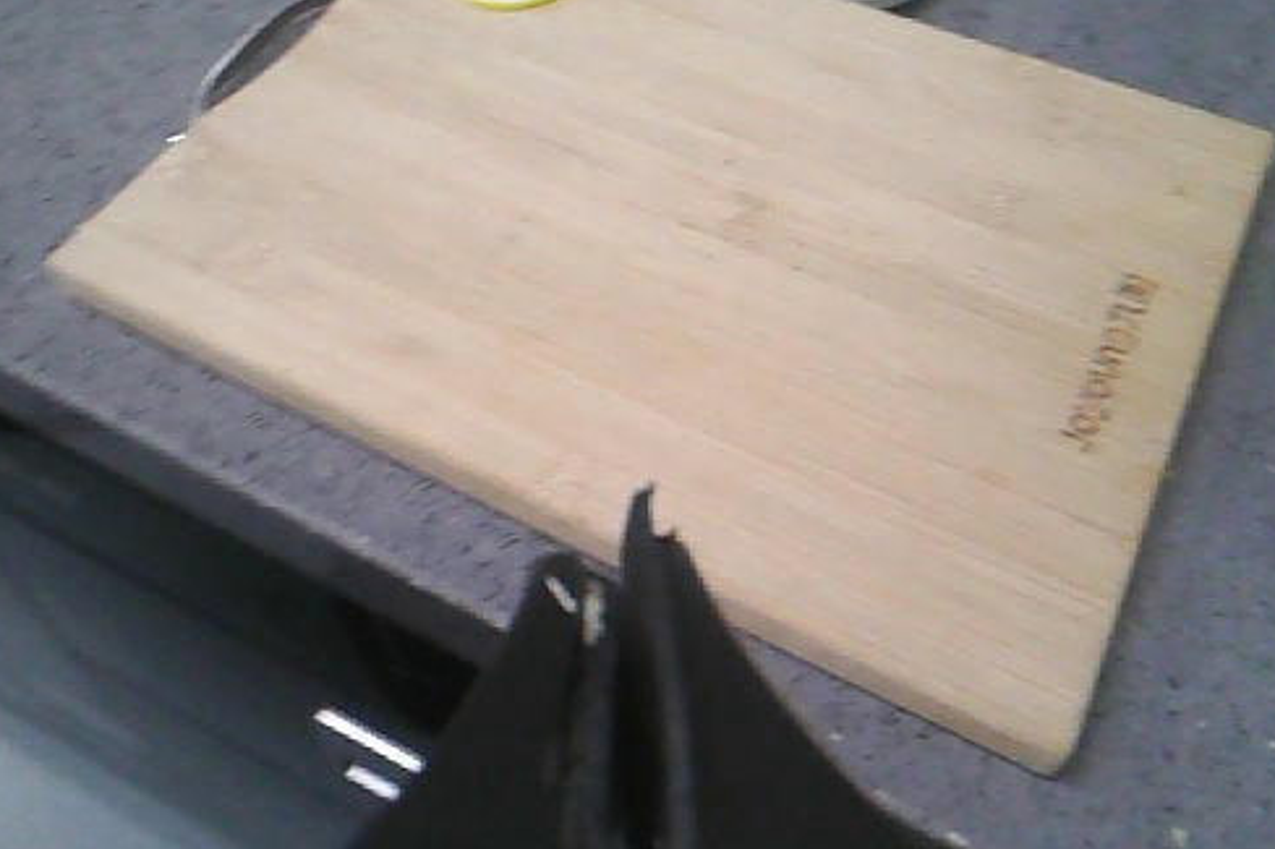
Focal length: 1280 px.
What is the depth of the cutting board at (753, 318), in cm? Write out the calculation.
Actual size ≈ 32.5 cm
Edges: (189, 131), (1169, 456)
Size in the image = sqrt((1169 - 189)^2 + (456 - 131)^2) = 1032 px
Depth = focal length * actual size / size in the image = 1280 * 32.5 / 1032 = 40.3 cm
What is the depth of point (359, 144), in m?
0.438
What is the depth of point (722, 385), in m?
0.375
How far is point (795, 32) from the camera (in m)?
0.471
